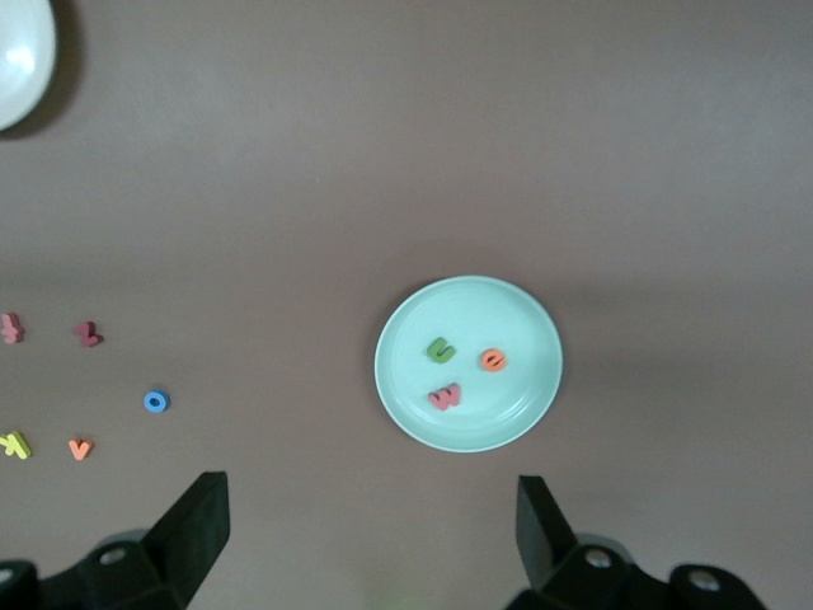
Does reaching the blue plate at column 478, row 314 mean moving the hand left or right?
Right
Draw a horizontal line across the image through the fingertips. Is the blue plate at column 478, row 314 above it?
Yes
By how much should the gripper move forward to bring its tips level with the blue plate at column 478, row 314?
About 363 mm
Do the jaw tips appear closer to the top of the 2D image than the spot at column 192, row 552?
Yes
